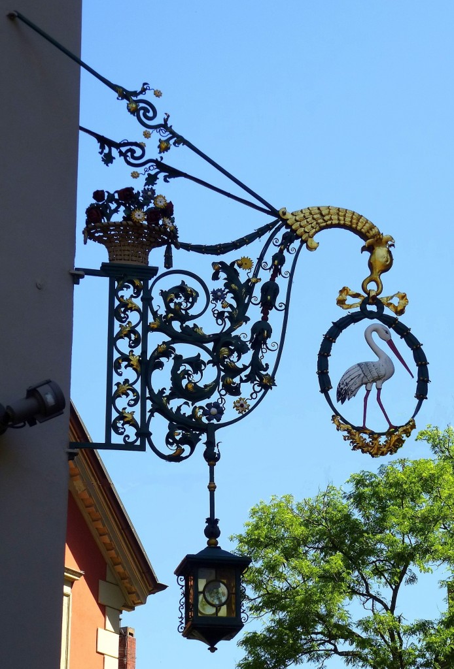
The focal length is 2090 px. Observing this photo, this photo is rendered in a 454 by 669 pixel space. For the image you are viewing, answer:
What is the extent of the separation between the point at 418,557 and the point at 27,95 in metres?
24.8

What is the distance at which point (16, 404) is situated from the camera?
10.4m

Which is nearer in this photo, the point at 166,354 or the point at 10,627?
the point at 10,627

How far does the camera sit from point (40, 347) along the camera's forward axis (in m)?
11.7

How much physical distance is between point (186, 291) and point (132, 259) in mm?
387

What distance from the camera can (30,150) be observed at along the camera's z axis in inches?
485

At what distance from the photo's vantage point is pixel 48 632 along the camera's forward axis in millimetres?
10899

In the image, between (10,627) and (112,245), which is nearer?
(10,627)

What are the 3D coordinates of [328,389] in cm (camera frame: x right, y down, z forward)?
(64, 35, 1323)

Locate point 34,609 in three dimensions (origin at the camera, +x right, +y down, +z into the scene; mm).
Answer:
(-991, 1423, 10806)

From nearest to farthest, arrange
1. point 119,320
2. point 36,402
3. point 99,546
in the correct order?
point 36,402, point 119,320, point 99,546

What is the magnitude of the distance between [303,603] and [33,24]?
77.0ft

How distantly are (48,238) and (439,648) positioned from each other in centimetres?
2204

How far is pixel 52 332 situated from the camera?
39.3 ft

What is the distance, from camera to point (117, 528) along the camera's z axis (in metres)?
22.8

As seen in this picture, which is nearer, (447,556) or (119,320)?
(119,320)

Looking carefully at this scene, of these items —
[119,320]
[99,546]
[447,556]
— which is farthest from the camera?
[447,556]

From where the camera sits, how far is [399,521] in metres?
37.0

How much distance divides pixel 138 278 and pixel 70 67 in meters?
1.48

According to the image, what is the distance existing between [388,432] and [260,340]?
991mm

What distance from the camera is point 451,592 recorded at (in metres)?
34.6

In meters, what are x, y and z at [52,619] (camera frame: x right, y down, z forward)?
(-0.91, 1.50, 10.98)

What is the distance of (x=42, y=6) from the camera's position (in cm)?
1316
